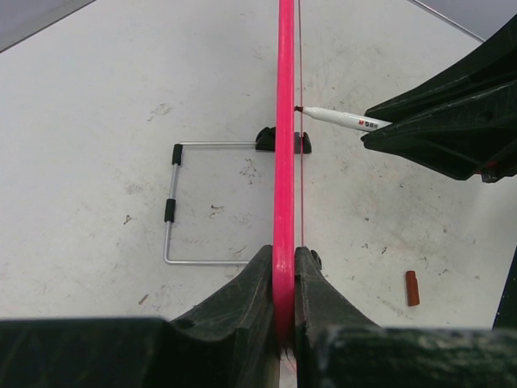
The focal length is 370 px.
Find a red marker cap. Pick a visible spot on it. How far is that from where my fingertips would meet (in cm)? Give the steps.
Where the fingertips would meet: at (286, 254), depth ≈ 14.9 cm
Red marker cap: at (411, 288), depth ≈ 43.2 cm
Forward = object depth - fingertip depth = 43.2 - 14.9 = 28.3 cm
Right of the fingertips ≈ 13.5 cm
Down from the fingertips ≈ 7.2 cm
Straight-line distance = √(forward² + right² + down²) = √(28.3² + 13.5² + 7.2²) = 32.2 cm
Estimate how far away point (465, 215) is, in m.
0.503
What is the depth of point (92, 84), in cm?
47.7
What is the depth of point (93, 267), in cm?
37.8
